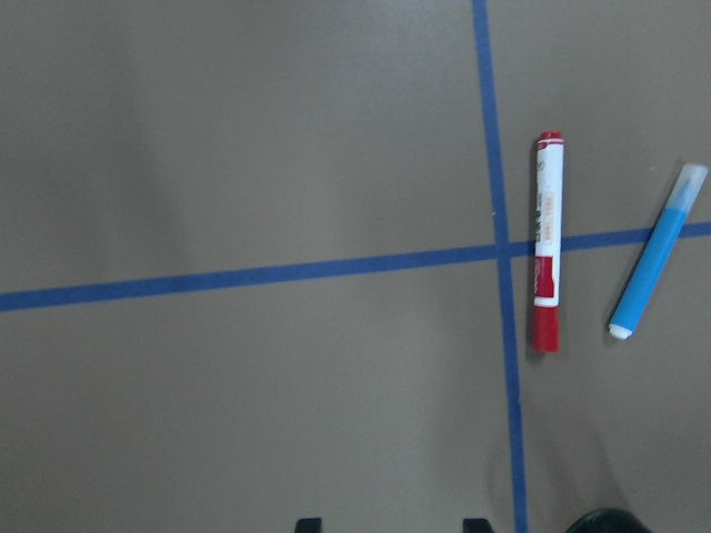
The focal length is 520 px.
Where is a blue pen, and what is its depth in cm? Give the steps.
Pixel: (642, 282)
Edge pixels: (616, 338), (698, 164)
Size in pixels = sqrt((698 - 616)**2 + (338 - 164)**2) = 192 px
Physical size ~ 13.5 cm
Depth = focal length * physical size / size in pixels = 520 * 13.5 / 192 = 36.6 cm
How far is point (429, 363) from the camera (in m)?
0.33
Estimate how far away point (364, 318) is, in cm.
32.2
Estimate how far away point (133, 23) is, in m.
0.28
